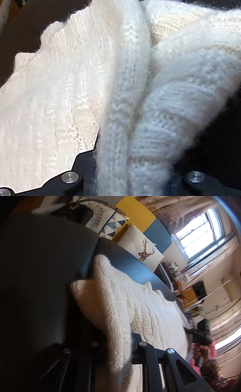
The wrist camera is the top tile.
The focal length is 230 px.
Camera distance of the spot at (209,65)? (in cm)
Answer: About 8.6 cm from the camera.
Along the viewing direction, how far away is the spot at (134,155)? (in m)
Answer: Around 0.086 m.
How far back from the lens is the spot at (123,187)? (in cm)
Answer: 8.0 cm.
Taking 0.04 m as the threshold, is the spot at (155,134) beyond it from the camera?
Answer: yes
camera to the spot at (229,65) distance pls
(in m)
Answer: The camera is 0.085 m from the spot at (229,65).
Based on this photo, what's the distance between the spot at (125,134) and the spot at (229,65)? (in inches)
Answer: About 2.0 in apart.
